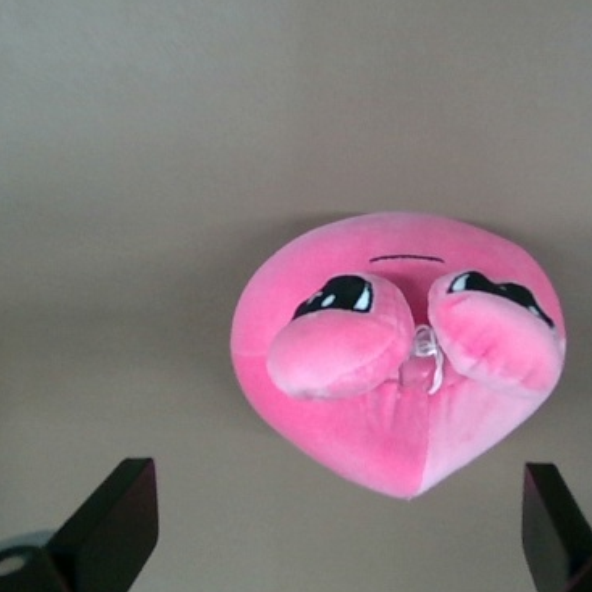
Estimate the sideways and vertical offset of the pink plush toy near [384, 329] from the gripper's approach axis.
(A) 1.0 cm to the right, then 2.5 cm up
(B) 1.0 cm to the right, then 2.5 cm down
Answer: A
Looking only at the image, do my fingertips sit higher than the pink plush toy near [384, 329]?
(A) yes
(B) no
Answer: B
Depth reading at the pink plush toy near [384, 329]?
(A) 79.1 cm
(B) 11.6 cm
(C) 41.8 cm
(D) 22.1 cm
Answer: D
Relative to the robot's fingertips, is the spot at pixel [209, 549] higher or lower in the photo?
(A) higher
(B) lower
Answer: B
